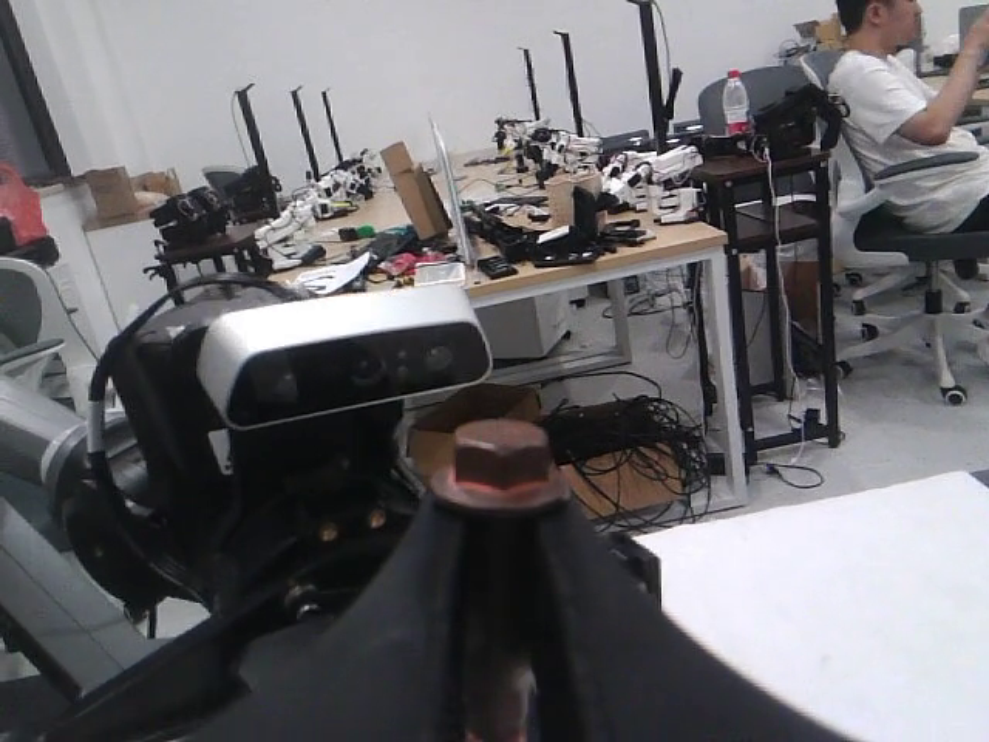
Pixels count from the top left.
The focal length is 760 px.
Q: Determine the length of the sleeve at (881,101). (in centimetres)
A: 21.7 centimetres
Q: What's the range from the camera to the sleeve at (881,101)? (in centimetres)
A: 208.2 centimetres
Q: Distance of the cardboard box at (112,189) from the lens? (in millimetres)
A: 3797 millimetres
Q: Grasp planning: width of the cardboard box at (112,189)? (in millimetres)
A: 201 millimetres
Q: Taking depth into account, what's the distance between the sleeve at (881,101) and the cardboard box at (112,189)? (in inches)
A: 134.3 inches
